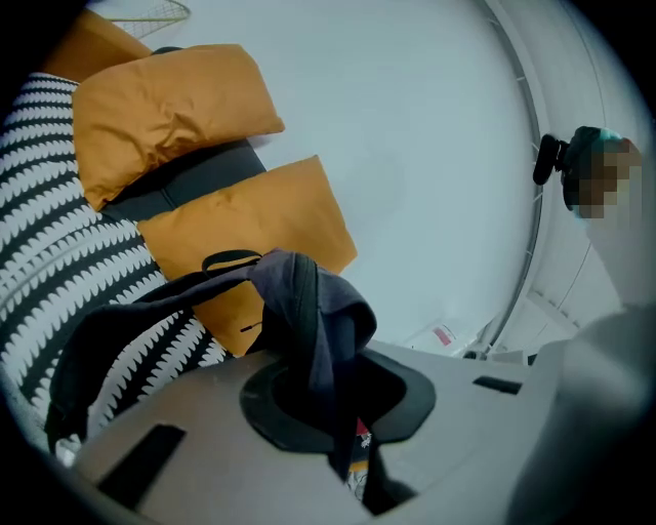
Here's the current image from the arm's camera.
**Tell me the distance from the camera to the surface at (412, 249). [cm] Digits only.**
70.6

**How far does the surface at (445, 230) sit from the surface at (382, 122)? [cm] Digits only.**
60.0

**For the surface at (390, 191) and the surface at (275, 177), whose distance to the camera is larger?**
surface at (390, 191)

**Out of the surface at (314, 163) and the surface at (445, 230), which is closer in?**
surface at (314, 163)

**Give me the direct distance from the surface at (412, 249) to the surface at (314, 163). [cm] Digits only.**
58.7

